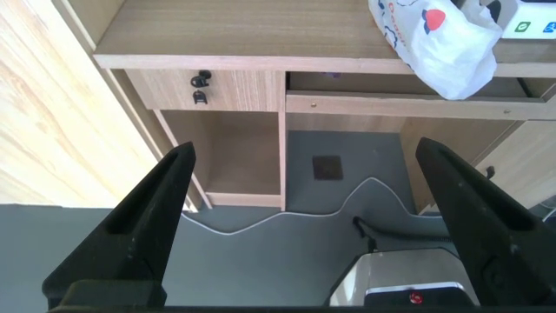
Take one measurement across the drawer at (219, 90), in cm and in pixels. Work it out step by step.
Actual span: about 29.0 cm
Opposite edges: (135, 89), (284, 91)
Apparent span = sqrt((284 - 135)^2 + (91 - 89)^2) = 149 px
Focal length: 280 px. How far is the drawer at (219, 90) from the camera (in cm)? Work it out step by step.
Distance = focal length * actual span / apparent span = 280 * 29.0 / 149 = 54.5 cm
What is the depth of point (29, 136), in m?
0.689
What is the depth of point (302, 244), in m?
1.020
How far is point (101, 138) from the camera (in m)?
0.673
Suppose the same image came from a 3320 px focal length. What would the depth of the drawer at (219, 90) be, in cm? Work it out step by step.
Distance = focal length * actual span / apparent span = 3320 * 29.0 / 149 = 646.2 cm
